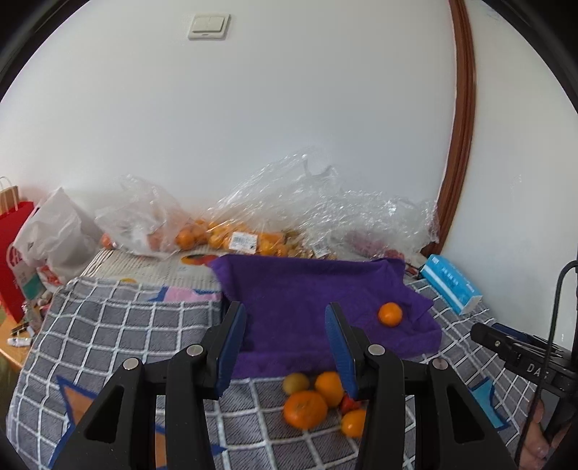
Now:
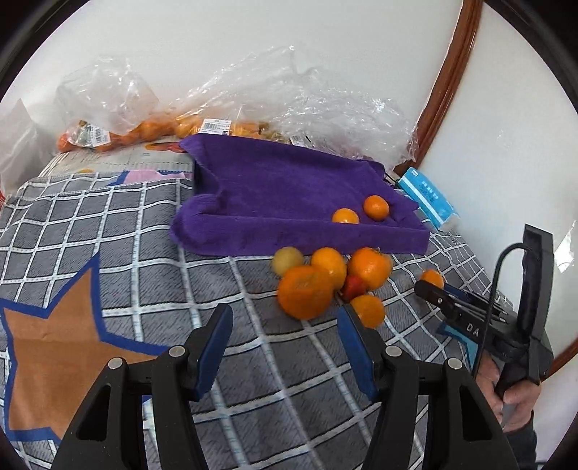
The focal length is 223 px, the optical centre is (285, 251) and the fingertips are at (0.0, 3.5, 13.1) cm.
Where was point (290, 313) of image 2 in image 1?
[291, 424]
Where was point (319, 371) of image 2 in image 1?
[308, 466]
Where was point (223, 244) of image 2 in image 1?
[245, 369]
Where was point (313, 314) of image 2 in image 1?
[309, 426]
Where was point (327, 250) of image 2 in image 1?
[330, 374]
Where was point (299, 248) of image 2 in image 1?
[307, 371]
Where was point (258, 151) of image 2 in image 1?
[280, 269]
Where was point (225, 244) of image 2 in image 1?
[247, 368]
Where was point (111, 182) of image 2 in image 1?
[153, 297]
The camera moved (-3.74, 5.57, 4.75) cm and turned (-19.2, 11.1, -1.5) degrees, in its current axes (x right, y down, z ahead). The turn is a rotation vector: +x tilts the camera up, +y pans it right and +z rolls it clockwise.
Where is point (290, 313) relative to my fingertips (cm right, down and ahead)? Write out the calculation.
Same point in image 1: (291, 424)
Lens distortion: large, but it mostly cancels out here
With the camera's turn undone = (291, 424) rotated by (19.2, -11.1, 1.5) degrees = (247, 327)
Shift in x = 247 − 290 = -43 px
Pixels from centre = 247 − 285 = -38 px
Depth = (focal length × move right − pixels from centre × move ahead) / shift = (223 × (-3.74) − (-38) × 4.75) / (-43) = (-834.02 − (-180.5)) / (-43) = -653.52 / (-43) = 15.2 cm
Right of the camera = (x − centre x) × depth / focal length = (290 − 285) × 15.2 / 223 = 0.3 cm
Down from the camera = (y − centre y) × depth / focal length = (313 − 251) × 15.2 / 223 = 4.2 cm
Offset = (right, down, depth) − fingertips = (0.3, 4.2, 15.2) − (0.0, 3.5, 13.1) = (0.3, 0.7, 2.1) cm
Is that point where the fingertips would close? no
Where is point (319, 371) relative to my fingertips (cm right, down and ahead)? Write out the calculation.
Same point in image 1: (308, 466)
Lens distortion: too large to triangulate
Depth ≈ 13.4 cm
Right of the camera ≈ 2.3 cm
Down from the camera ≈ 8.1 cm
Offset = (right, down, depth) − fingertips = (2.3, 8.1, 13.4) − (0.0, 3.5, 13.1) = (2.3, 4.6, 0.3) cm
Is that point where the fingertips would close? no
